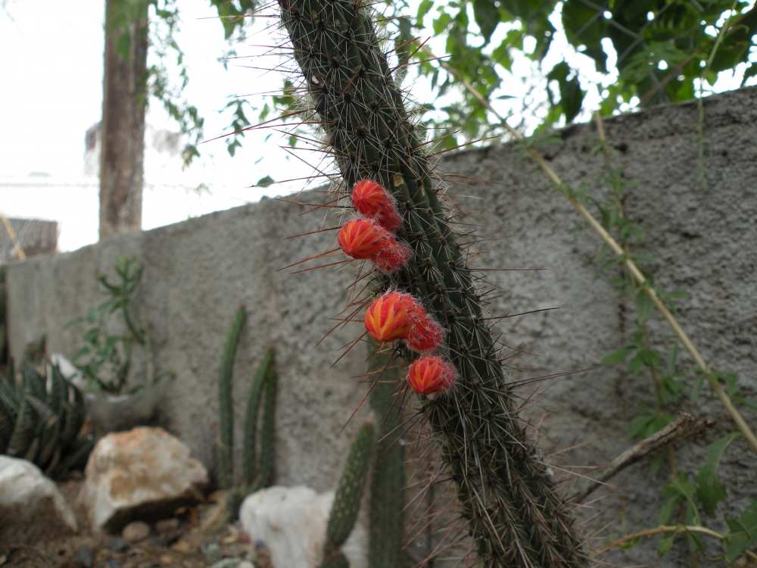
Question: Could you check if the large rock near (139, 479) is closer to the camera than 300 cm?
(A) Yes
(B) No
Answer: A

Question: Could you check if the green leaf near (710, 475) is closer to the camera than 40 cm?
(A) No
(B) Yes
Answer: A

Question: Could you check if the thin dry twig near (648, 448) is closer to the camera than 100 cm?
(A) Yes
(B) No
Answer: A

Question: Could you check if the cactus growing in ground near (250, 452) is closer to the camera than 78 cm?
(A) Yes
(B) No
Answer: B

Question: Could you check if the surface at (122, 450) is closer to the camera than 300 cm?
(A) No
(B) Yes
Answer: B

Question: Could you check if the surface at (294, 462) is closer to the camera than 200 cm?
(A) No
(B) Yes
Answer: B

